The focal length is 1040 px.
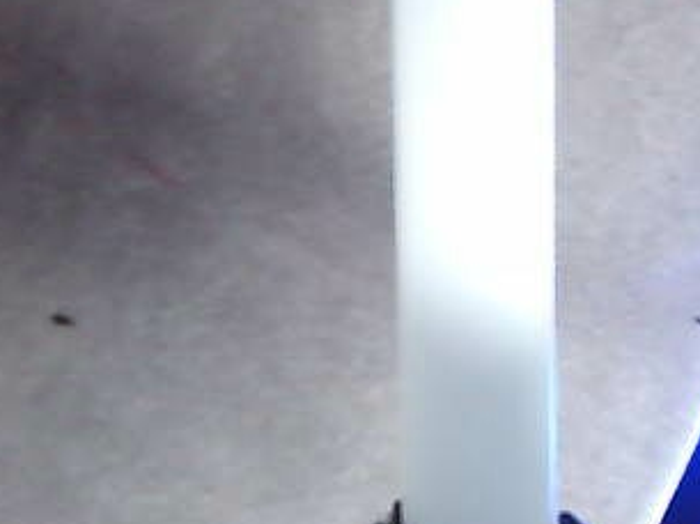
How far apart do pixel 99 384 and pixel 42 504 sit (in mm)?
34

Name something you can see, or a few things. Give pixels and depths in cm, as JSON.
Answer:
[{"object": "grey handle", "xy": [473, 247], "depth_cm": 11.3}]

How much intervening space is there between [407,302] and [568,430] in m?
0.147

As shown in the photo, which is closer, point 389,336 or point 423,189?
point 423,189

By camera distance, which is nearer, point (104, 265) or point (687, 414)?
point (687, 414)

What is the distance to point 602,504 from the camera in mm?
248

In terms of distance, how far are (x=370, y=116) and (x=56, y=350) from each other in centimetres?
9.7

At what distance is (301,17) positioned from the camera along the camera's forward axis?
10.16 inches

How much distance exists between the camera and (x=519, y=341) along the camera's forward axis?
112 mm

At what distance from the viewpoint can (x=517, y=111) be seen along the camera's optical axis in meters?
0.112

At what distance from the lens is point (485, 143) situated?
0.368ft

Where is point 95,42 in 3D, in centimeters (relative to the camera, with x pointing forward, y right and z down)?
(26.5, -6.0, -5.2)

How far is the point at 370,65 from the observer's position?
0.839ft

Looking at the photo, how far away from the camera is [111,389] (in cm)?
26.5

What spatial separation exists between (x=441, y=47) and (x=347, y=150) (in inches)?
5.67

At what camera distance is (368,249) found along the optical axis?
256 mm

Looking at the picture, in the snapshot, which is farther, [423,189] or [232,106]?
[232,106]

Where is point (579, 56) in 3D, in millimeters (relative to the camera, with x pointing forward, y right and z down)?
(248, 55, -49)
